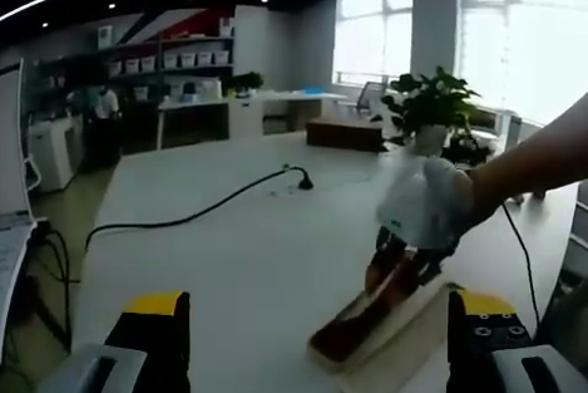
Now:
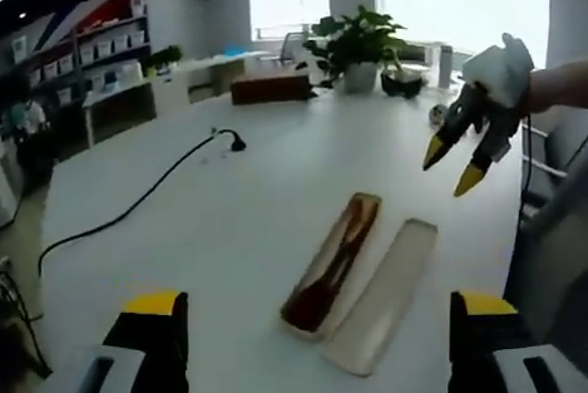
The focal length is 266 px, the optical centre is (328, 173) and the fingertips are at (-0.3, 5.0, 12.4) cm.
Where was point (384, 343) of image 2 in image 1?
[398, 386]
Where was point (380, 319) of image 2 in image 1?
[401, 365]
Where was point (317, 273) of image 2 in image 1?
[355, 313]
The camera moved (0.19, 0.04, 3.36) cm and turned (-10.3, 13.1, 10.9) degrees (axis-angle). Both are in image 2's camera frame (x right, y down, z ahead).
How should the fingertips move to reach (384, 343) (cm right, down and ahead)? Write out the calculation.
In image 1: (398, 386)
Lens distortion: too large to triangulate
Depth: about 22.3 cm
Right of the camera: about 5.7 cm
Down from the camera: about 17.0 cm
Offset = (right, down, depth) - fingertips = (5.7, 17.0, 22.3) - (-0.3, 5.0, 12.4) = (6.0, 12.0, 9.9) cm
If I closed now, would that point be between the fingertips? no
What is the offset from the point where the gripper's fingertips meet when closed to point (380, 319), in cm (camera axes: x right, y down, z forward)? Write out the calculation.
In image 1: (401, 365)
Lens distortion: too large to triangulate
Depth: about 24.9 cm
Right of the camera: about 5.6 cm
Down from the camera: about 15.5 cm
Offset = (right, down, depth) - fingertips = (5.6, 15.5, 24.9) - (-0.3, 5.0, 12.4) = (5.9, 10.5, 12.5) cm
If I closed now, would that point be between the fingertips? no
